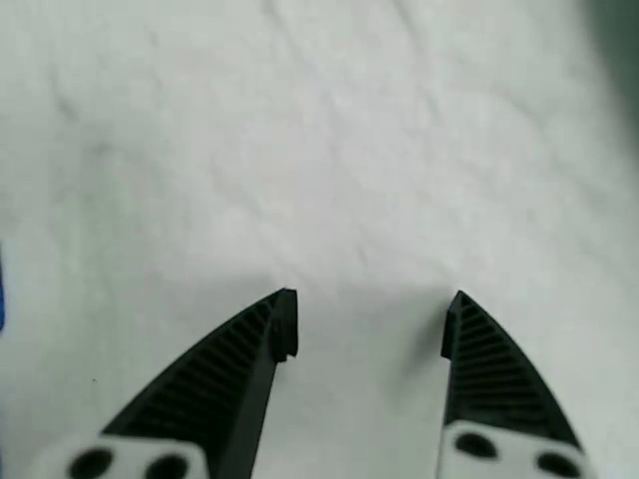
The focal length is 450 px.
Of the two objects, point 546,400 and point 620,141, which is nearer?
point 546,400

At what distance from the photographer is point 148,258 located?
0.516 feet

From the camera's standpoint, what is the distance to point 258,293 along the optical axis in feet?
0.48

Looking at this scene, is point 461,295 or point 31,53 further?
point 31,53

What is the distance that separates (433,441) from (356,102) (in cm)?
10.7

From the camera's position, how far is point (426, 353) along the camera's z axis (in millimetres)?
136

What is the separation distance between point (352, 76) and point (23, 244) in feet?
0.43

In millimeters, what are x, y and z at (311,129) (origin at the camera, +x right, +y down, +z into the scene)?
(-3, -37, 149)

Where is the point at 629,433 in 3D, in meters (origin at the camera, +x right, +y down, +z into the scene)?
(0.084, 0.053, 0.122)

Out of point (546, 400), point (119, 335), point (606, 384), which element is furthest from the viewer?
point (119, 335)

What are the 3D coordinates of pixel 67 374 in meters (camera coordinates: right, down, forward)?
(-0.089, 0.048, 0.160)

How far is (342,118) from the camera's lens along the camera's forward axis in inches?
5.80

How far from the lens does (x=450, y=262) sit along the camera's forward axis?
137 millimetres

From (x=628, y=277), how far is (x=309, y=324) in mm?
93

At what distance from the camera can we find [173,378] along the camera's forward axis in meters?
0.10

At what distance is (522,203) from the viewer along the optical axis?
0.440ft

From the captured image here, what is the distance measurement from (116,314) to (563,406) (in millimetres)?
144

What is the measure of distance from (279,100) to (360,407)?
0.10m

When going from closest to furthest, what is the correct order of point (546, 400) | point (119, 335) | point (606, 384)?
point (546, 400), point (606, 384), point (119, 335)

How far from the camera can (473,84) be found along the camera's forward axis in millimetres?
140

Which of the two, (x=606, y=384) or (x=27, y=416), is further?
(x=27, y=416)

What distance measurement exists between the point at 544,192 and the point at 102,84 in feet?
0.51

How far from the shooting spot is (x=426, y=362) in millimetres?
136
